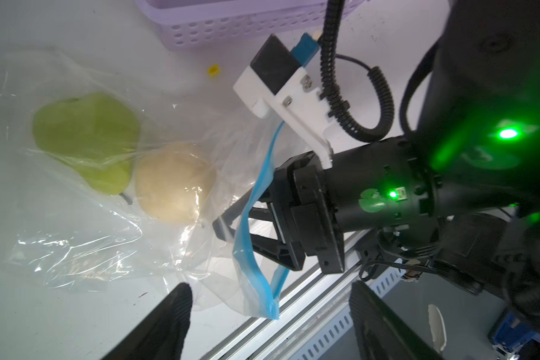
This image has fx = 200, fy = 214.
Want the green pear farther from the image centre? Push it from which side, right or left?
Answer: Right
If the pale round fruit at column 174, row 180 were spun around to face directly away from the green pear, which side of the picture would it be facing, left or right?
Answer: Right
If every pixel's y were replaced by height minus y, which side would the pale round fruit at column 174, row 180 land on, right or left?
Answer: Left
